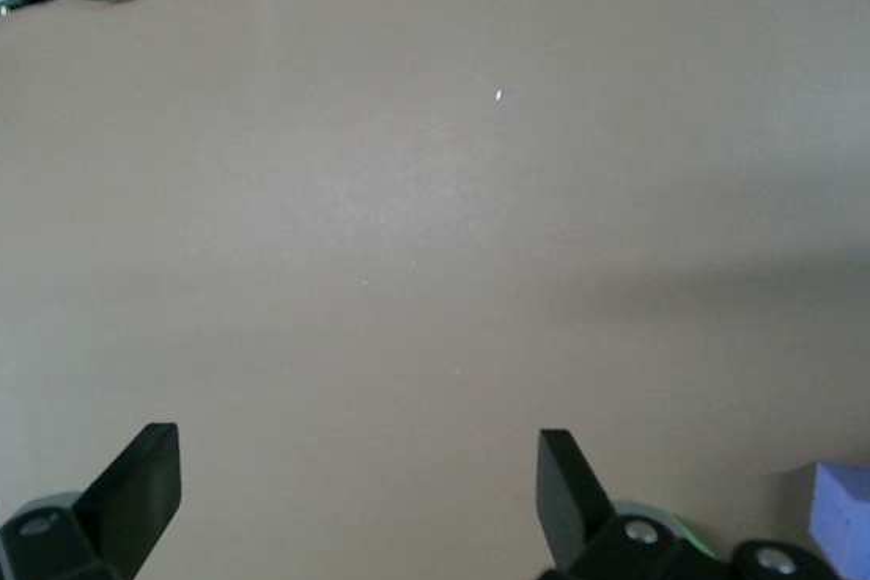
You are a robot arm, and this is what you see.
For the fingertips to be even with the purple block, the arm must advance 243 millimetres.
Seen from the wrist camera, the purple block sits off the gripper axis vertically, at 162 millimetres down.
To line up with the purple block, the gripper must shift right.
